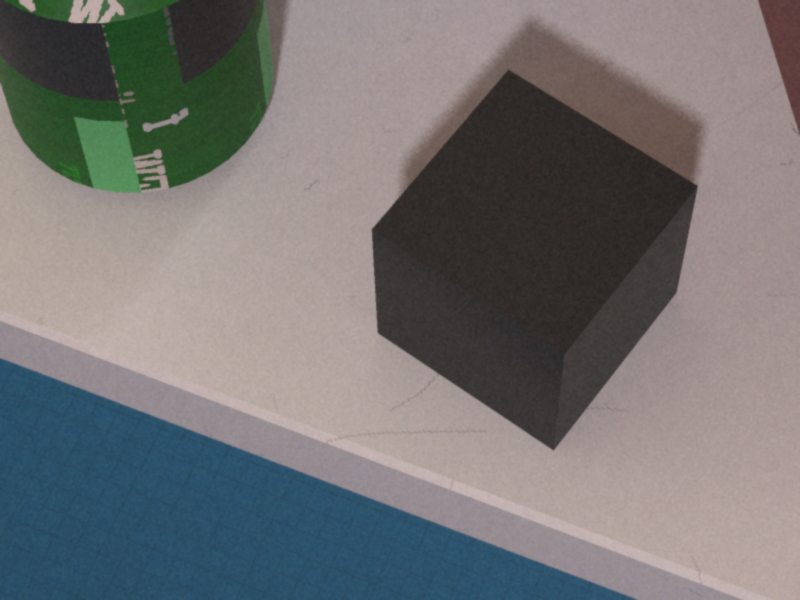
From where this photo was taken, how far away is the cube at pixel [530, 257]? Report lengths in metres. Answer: 0.529 meters
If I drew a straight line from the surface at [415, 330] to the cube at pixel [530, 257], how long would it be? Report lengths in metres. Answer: 0.047 meters
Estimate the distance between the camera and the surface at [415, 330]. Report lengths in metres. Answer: 0.564 meters
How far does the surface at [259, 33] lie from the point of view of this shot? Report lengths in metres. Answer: 0.577 meters
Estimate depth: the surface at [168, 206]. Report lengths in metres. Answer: 0.600 meters
